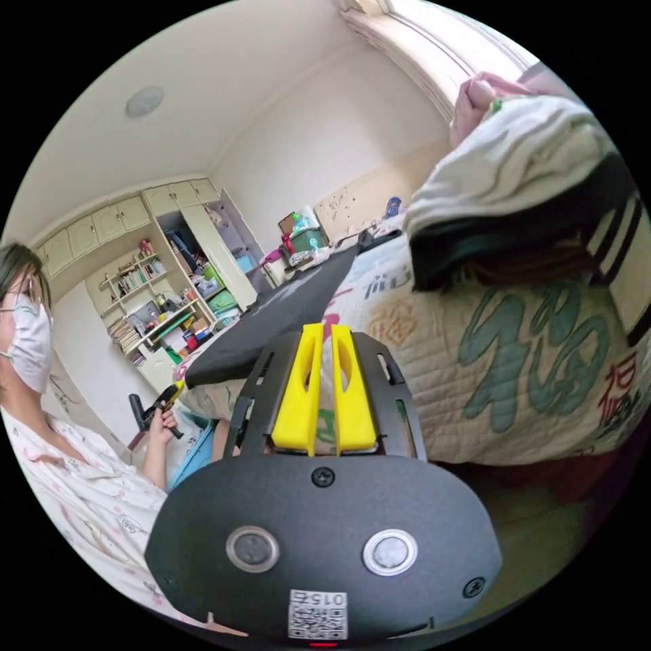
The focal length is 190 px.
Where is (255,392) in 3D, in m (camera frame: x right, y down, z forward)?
(-0.030, 0.024, 0.076)

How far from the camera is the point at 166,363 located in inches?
87.66

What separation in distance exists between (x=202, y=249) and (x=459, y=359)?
3982 millimetres

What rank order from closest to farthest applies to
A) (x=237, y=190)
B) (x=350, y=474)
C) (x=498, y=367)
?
(x=350, y=474)
(x=498, y=367)
(x=237, y=190)

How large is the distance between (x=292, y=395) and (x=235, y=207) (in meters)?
4.50

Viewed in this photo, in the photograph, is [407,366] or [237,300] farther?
[237,300]

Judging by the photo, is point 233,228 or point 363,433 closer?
point 363,433

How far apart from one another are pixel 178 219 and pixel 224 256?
1.26 meters

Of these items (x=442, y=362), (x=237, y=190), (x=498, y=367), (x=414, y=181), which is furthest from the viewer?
(x=237, y=190)

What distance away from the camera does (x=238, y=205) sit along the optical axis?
10.584ft

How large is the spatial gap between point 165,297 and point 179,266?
2.114ft

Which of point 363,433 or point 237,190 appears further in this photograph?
point 237,190

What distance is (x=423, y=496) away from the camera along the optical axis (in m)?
0.04

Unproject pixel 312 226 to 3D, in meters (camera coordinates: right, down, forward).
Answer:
(-0.237, -1.777, 2.876)

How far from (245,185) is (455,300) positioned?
434.7cm

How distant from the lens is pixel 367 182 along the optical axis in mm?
2279

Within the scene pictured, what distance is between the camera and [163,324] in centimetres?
226.9

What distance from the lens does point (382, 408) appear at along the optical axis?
0.07 meters

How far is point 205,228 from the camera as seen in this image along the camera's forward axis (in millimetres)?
2970

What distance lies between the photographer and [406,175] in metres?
2.01

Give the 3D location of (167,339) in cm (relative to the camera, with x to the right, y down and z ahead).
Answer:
(-254.0, 7.6, 245.4)

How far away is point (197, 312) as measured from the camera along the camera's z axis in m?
2.88

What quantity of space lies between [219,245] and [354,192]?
2.65 metres
